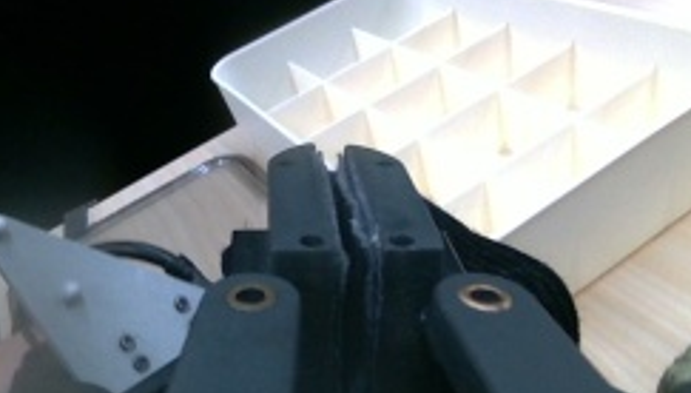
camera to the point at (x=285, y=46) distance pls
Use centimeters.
About 48.5 centimeters
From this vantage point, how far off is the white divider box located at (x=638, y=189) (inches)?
About 11.8 inches
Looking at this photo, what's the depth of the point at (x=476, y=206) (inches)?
About 13.0 inches
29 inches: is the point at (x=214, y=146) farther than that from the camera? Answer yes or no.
No
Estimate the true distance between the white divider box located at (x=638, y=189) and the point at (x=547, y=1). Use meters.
About 0.163 meters
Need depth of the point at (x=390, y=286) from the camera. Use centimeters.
About 7.9 centimeters
